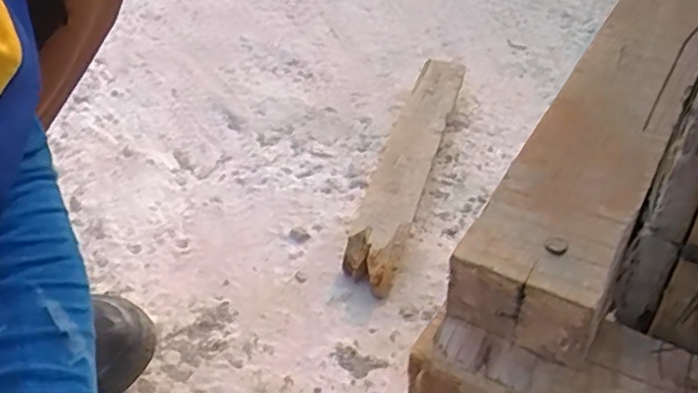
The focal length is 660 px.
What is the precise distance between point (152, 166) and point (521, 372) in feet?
1.992

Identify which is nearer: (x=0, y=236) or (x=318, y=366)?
(x=0, y=236)

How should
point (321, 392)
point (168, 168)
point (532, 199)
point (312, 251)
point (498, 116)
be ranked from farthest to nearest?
point (498, 116) → point (168, 168) → point (312, 251) → point (321, 392) → point (532, 199)

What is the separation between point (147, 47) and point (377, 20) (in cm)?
39.1

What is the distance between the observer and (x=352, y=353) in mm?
556

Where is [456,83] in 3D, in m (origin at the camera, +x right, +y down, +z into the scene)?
(0.138, -0.146, 0.850)

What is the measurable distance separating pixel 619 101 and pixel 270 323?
1.236ft

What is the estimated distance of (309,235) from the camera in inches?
26.36

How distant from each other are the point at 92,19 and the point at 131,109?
0.482 metres

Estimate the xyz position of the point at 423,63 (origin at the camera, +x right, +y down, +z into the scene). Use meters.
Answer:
(0.106, -0.189, 0.939)

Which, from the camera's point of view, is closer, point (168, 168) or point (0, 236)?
point (0, 236)

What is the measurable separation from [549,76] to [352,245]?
1.593 feet

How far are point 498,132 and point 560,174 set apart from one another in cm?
58.1

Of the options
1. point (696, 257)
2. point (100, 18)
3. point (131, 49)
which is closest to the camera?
point (696, 257)

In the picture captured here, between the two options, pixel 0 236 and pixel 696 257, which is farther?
pixel 0 236

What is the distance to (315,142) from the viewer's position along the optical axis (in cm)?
80.0

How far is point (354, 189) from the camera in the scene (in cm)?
73.2

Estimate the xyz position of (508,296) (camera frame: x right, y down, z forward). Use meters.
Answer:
(0.057, 0.036, 0.236)

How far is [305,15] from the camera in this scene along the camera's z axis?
1.126 metres

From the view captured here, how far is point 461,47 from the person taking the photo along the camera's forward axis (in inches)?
41.99

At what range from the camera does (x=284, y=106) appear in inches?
34.39

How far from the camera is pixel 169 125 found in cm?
84.2

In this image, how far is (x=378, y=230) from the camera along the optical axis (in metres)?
0.634
